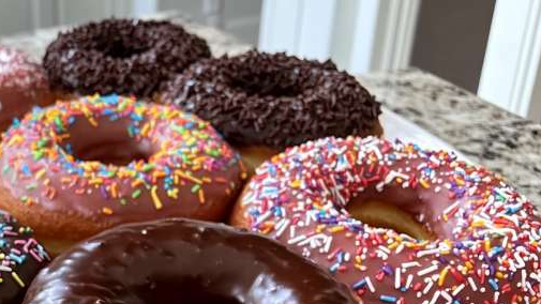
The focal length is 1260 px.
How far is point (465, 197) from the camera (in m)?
0.422
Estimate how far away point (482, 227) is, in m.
0.405
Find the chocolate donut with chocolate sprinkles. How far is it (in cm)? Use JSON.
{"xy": [274, 101], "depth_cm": 48.2}
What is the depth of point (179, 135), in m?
0.460
